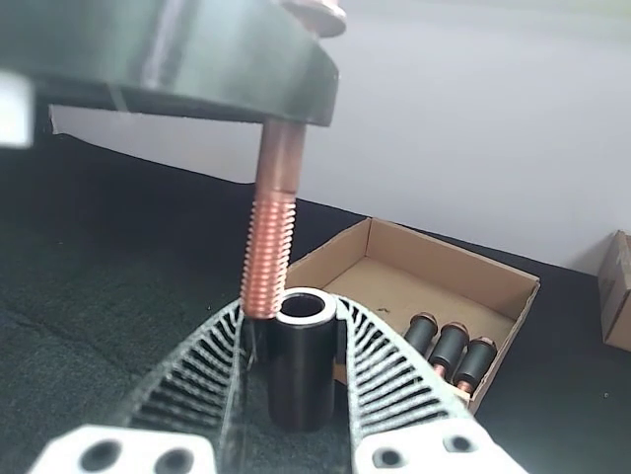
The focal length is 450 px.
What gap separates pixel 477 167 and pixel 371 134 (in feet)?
0.368

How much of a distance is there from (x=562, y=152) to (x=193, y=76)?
415 mm

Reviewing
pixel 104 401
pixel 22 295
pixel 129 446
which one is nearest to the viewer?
pixel 129 446

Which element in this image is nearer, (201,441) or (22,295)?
(201,441)

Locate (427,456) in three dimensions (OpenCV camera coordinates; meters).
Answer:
(0.019, 0.037, 0.074)

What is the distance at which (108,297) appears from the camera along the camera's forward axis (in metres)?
0.372

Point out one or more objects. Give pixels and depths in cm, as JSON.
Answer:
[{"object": "black cylindrical sleeve", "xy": [301, 360], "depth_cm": 11.7}]

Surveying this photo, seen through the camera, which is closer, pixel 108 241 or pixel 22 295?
pixel 22 295

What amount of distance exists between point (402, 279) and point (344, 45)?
0.239 meters

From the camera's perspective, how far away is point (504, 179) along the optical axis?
43.2 cm

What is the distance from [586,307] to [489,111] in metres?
0.194

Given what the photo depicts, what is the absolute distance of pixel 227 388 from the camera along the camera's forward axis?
9.4 cm

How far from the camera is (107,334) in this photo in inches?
13.17

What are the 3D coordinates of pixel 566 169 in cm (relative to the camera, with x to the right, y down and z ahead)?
(22.9, -5.5, 40.4)

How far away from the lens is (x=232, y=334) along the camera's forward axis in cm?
11.0

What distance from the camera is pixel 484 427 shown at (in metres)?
0.280

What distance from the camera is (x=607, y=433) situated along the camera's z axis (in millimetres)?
279

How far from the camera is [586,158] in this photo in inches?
15.49
